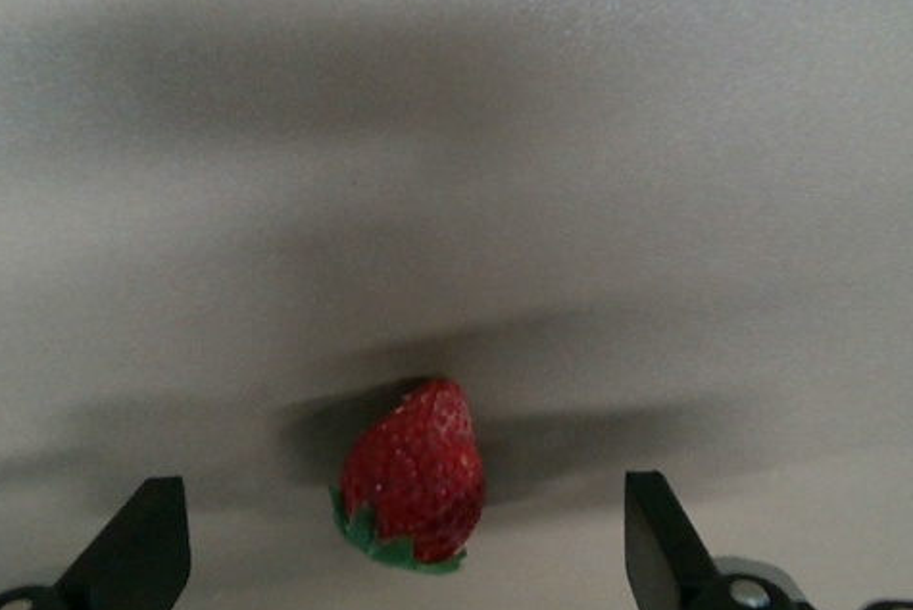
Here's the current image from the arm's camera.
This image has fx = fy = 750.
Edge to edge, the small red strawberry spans 3.0 centimeters.
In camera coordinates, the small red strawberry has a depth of 15.4 centimeters.
